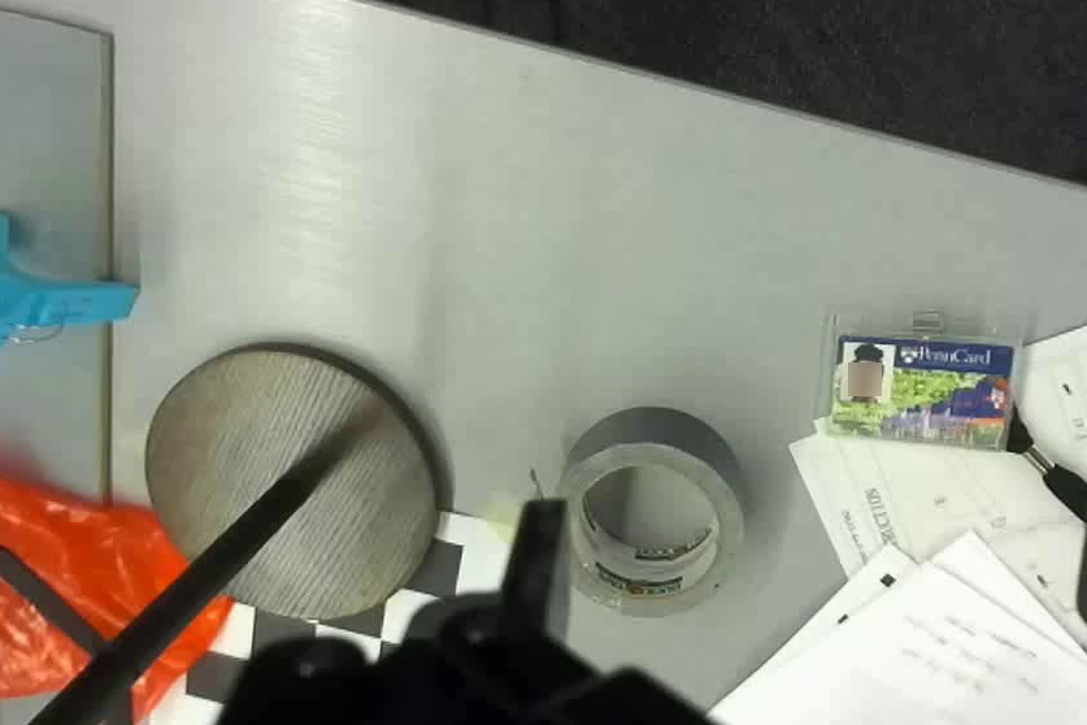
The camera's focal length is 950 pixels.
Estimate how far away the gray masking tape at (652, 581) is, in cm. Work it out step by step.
Physical span ≈ 11.1 cm
Opposite edges: (638, 409), (670, 613)
Span in the image = √((670 − 638)² + (613 − 409)²) = 206 px
Distance = focal length × physical span ÷ span in the image = 950 × 11.1 ÷ 206 = 51.2 cm
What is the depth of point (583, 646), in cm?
59.0
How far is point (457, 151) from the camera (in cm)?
48.2
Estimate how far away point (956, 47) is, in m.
1.213
